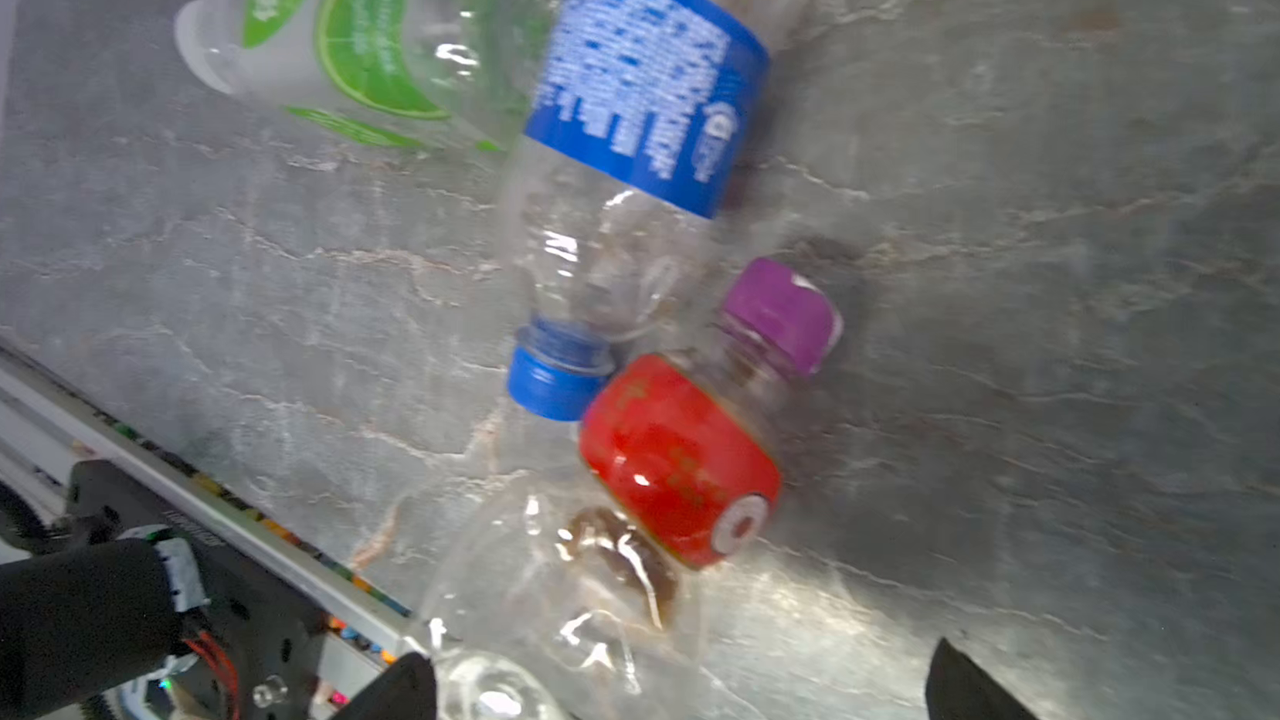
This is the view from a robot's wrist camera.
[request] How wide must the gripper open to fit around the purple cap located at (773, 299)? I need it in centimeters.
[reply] 1.8 cm
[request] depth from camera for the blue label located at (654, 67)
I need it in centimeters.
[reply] 12.0 cm
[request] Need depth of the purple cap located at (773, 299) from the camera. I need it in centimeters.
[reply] 13.5 cm
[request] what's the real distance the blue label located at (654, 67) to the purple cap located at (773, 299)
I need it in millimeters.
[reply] 58 mm
